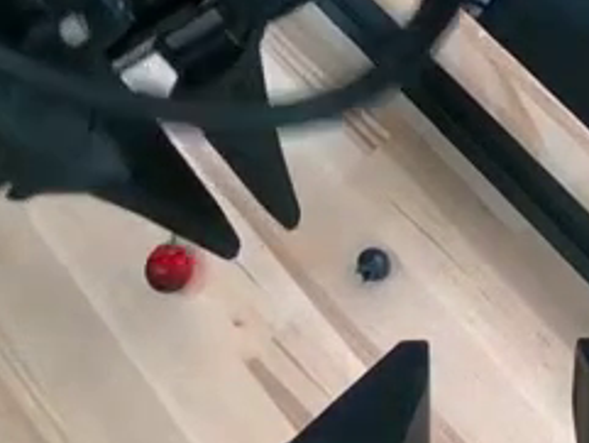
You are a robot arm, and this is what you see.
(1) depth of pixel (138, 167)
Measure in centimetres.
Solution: about 25 cm
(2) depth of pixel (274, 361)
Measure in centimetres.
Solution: about 37 cm
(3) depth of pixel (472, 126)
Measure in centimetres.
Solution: about 35 cm
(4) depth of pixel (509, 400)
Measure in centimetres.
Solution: about 32 cm
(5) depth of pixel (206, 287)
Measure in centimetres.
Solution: about 39 cm
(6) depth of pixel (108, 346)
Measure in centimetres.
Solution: about 41 cm
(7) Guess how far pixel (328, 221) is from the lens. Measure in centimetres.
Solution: about 37 cm
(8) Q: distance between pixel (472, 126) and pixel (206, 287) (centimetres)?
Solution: about 15 cm
